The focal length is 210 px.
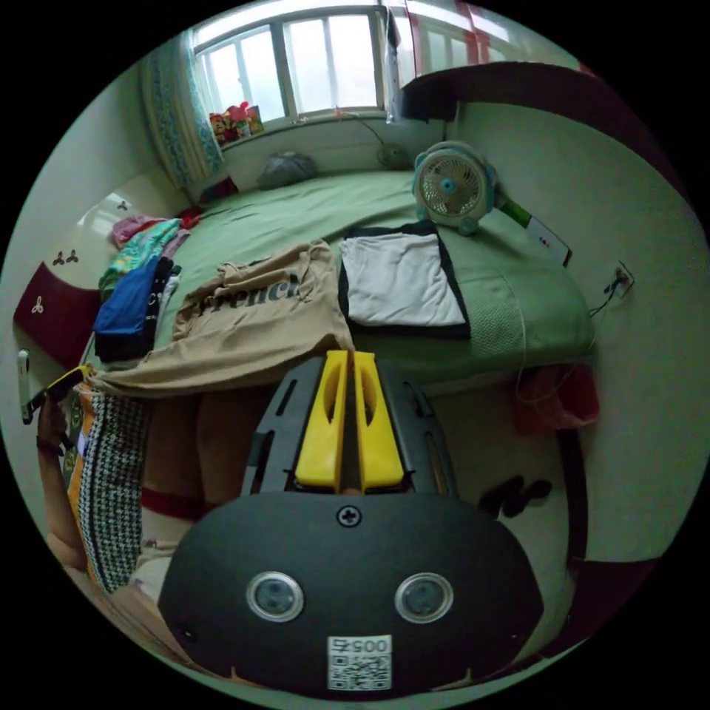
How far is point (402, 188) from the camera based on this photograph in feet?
3.457

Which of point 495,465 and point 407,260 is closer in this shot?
point 407,260

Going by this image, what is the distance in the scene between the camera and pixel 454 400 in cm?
104.8

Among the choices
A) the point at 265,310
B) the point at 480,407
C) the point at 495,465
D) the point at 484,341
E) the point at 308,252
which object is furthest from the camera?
the point at 480,407

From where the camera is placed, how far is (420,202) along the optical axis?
737mm

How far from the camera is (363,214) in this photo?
83.4 centimetres

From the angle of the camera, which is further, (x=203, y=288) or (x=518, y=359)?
(x=203, y=288)

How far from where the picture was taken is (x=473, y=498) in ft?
2.583

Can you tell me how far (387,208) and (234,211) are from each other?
1.222 meters

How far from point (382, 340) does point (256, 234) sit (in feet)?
2.905

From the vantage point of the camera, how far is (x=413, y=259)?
23.80 inches

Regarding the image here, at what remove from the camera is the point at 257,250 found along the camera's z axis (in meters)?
0.767

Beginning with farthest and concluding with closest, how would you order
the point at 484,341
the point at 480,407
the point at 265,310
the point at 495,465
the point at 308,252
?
the point at 480,407 > the point at 495,465 > the point at 308,252 > the point at 265,310 > the point at 484,341

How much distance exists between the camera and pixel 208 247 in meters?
0.886

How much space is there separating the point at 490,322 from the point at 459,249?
0.348 m

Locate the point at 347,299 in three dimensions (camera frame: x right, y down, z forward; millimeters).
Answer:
(-25, -162, 534)

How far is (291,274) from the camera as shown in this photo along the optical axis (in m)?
0.655

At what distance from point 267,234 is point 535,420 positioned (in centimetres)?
156.4

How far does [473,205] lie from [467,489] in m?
1.274

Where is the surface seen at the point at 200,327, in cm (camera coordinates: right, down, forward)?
(-53.5, -11.2, 58.2)

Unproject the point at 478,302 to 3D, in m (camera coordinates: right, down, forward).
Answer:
(0.360, -0.170, 0.538)

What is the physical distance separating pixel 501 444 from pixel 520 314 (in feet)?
2.502

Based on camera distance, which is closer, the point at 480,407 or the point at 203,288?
the point at 203,288
